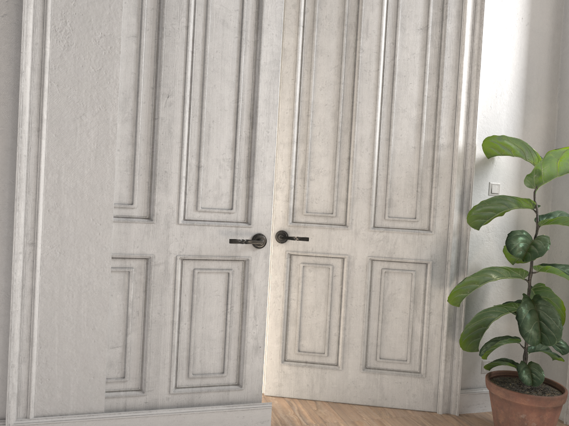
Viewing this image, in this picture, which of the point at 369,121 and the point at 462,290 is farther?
the point at 369,121

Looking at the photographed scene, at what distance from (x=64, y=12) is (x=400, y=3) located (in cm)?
185

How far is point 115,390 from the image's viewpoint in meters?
2.41

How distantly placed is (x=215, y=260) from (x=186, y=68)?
3.19 feet

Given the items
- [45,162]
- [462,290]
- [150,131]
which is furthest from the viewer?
[462,290]

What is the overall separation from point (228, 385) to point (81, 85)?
165cm

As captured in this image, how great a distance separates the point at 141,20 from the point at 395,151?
5.13 feet

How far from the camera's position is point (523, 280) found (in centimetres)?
305

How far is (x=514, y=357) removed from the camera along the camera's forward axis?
120 inches

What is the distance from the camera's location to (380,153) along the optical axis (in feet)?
9.66

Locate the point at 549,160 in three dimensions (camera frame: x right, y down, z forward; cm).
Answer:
(134, -29, 248)

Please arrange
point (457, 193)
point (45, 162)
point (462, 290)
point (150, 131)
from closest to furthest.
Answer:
point (45, 162) < point (150, 131) < point (462, 290) < point (457, 193)

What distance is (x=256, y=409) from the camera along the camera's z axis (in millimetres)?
2556

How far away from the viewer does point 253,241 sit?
248 cm

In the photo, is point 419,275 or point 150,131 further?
point 419,275

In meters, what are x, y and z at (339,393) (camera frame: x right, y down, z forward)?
(0.33, 1.07, 2.98)

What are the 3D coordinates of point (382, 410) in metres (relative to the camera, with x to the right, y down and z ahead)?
(0.58, 1.14, 2.91)

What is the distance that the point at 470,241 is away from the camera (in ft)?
9.60

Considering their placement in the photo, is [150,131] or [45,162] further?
[150,131]

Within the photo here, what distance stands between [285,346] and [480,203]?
142 centimetres

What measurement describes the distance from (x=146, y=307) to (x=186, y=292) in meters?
0.21

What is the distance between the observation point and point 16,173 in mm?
2170

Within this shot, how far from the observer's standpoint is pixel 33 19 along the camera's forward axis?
220 centimetres
